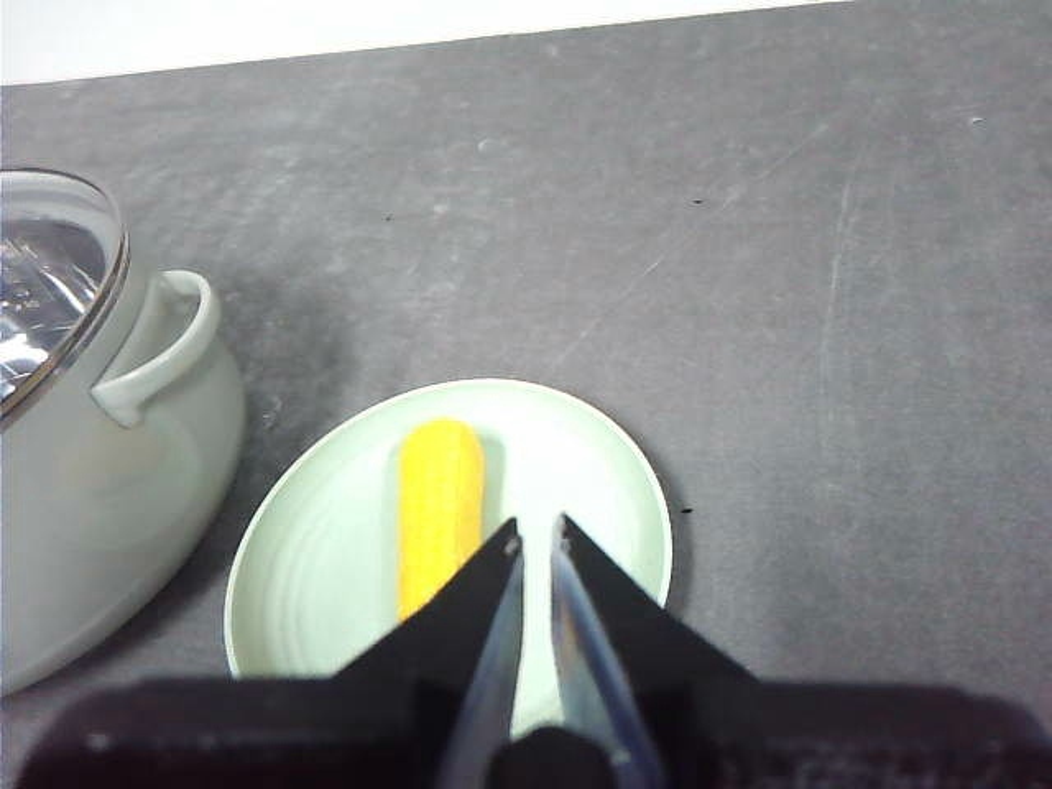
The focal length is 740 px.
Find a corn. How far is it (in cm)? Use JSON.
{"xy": [439, 510], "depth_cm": 32.9}
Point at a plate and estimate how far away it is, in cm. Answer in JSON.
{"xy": [313, 559], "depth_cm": 36.3}
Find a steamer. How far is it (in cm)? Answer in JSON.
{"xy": [99, 477], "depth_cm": 30.2}
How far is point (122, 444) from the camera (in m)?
0.308
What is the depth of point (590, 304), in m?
0.458
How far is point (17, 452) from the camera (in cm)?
27.2
